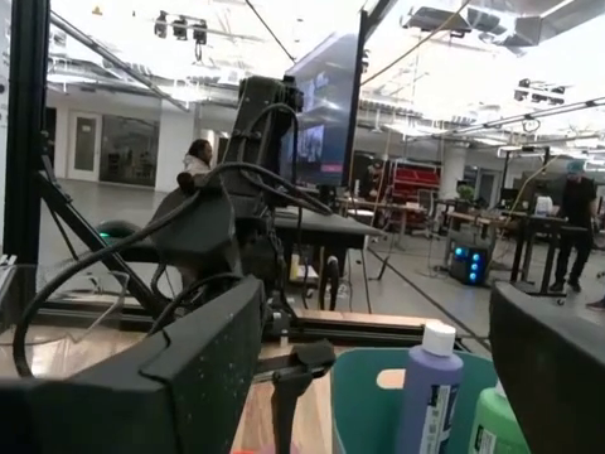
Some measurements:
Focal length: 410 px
range delta the point at (492,28) minus the point at (516,343): 3.85 m
the point at (159,360) compared to the point at (221,109), nearer: the point at (159,360)
lens-to-point at (487,342) distance: 2.99 m
